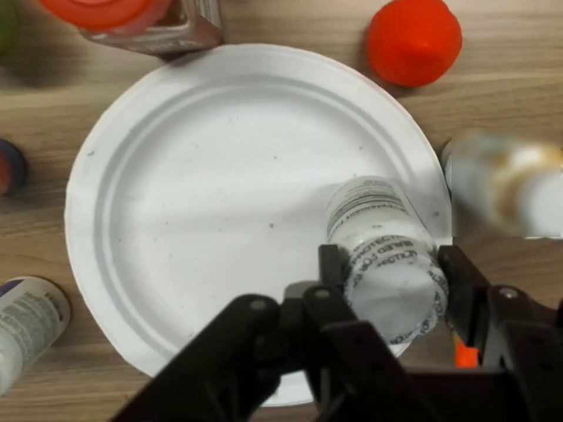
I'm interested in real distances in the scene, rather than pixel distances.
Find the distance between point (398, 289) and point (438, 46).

4.4 in

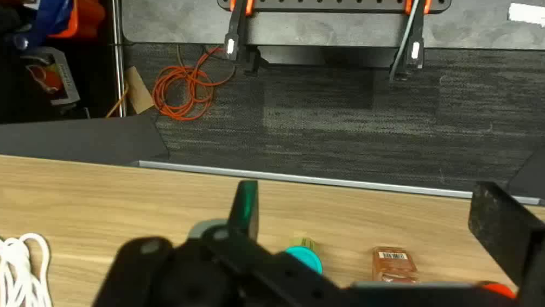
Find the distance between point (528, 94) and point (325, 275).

50.4 in

